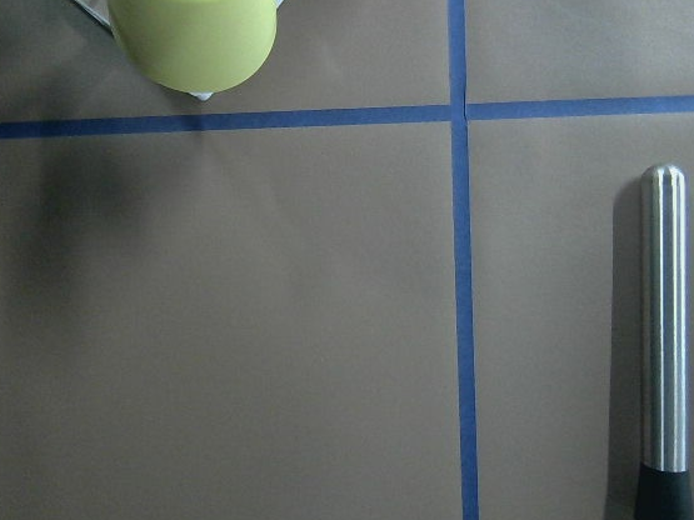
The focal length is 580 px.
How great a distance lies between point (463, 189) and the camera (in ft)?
1.14

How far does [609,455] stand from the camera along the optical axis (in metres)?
0.35

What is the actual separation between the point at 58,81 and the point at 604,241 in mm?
344

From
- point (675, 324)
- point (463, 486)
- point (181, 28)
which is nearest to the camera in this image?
point (181, 28)

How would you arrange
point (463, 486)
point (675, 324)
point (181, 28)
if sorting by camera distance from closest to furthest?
point (181, 28) < point (675, 324) < point (463, 486)

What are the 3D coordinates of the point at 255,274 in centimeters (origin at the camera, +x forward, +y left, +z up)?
(35.5, 5.5, -0.9)

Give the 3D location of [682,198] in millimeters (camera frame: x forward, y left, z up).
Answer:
(322, -189, 35)

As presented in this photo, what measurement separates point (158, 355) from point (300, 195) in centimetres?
13.1

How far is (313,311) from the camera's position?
35.4 centimetres

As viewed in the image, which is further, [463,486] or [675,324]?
[463,486]

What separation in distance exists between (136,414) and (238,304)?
92mm

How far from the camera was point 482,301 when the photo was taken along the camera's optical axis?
1.141 ft

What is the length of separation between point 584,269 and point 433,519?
0.579 ft

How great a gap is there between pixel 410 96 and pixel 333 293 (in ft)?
0.42

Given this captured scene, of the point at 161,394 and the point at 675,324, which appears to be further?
the point at 161,394

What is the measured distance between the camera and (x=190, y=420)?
1.182ft

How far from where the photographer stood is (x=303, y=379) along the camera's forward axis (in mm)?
356

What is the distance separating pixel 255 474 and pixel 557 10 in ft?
1.09

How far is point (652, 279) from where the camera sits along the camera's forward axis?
32.7 centimetres

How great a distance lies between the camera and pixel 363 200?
0.35 m

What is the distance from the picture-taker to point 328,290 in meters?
0.35

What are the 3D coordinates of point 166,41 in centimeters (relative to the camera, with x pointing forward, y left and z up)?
(22.7, 7.0, 8.5)

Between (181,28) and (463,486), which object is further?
(463,486)
